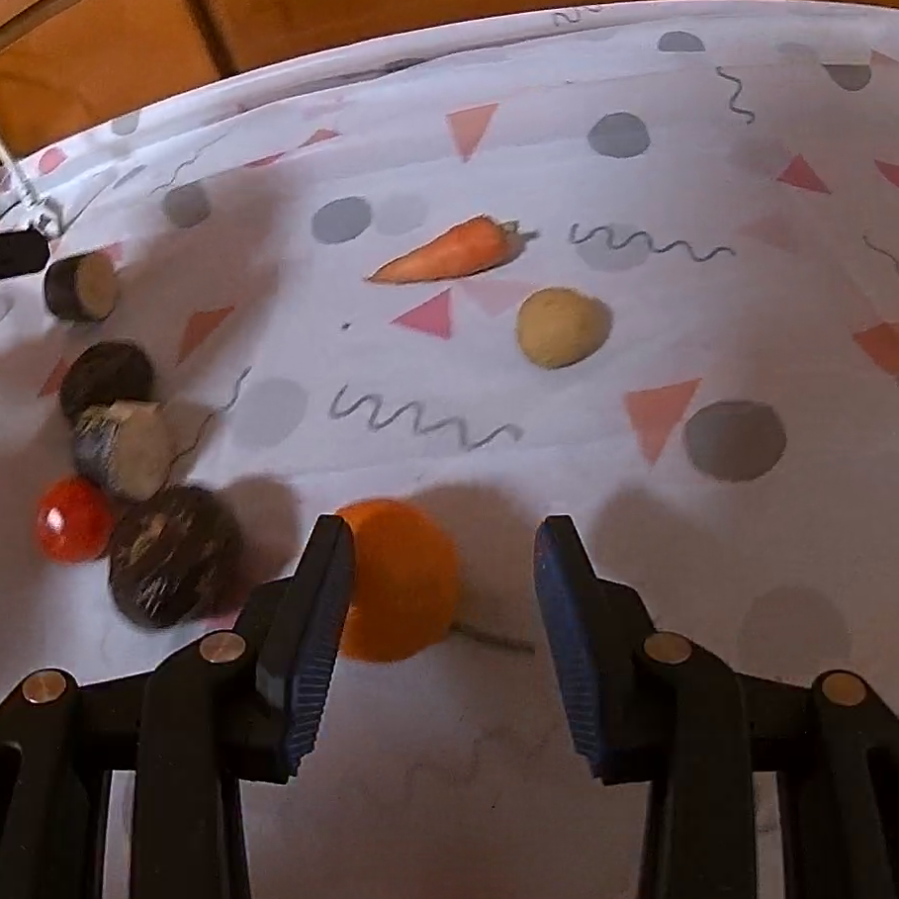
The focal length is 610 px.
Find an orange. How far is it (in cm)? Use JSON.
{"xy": [408, 586], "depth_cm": 12.7}
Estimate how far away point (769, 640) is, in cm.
12.2
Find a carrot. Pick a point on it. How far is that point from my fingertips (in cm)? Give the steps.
Where the fingertips would meet: pixel (447, 536), depth ≈ 12.9 cm
Carrot: pixel (481, 243), depth ≈ 23.3 cm
Forward = object depth - fingertip depth = 23.3 - 12.9 = 10.4 cm
Right of the fingertips ≈ 1.4 cm
Down from the fingertips ≈ -8.5 cm
Total distance = √(forward² + right² + down²) = √(10.4² + 1.4² + (-8.5)²) = 13.5 cm
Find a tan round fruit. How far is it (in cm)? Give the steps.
Position in the image: (563, 327)
Edges: (563, 288), (563, 366)
Size in pixels = 366 - 288 = 78 px
Physical size ≈ 2.5 cm
Depth = focal length × physical size / size in pixels = 610 × 2.5 / 78 = 19.6 cm
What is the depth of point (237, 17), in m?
0.389
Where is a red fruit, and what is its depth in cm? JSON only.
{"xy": [73, 519], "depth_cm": 16.9}
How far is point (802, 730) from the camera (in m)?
0.060
